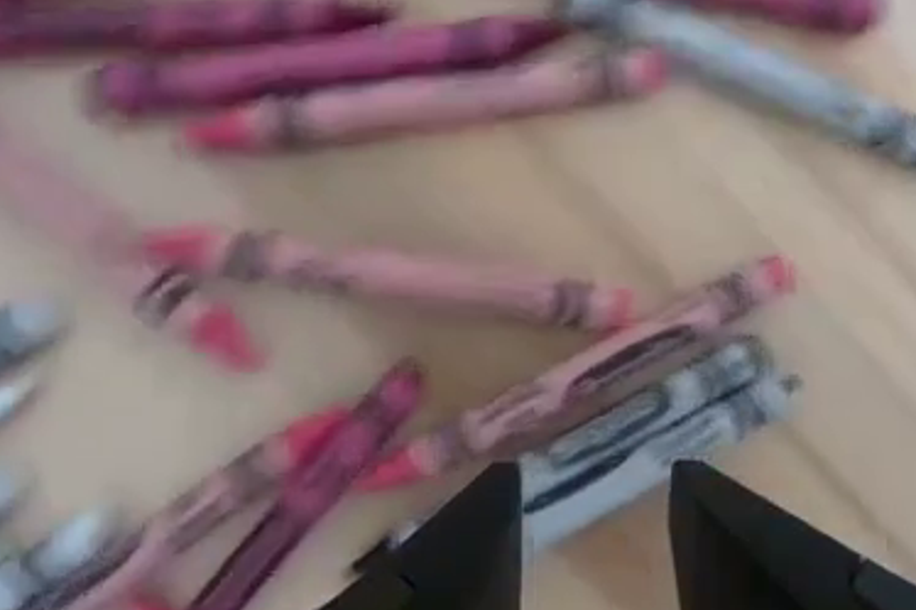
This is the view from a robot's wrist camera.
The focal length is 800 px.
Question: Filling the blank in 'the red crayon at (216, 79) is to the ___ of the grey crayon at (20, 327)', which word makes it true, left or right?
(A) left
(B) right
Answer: (B) right

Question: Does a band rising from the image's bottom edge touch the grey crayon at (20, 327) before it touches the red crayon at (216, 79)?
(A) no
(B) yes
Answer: (B) yes

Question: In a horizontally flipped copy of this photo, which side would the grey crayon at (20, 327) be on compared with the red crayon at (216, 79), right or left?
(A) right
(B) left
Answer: (A) right

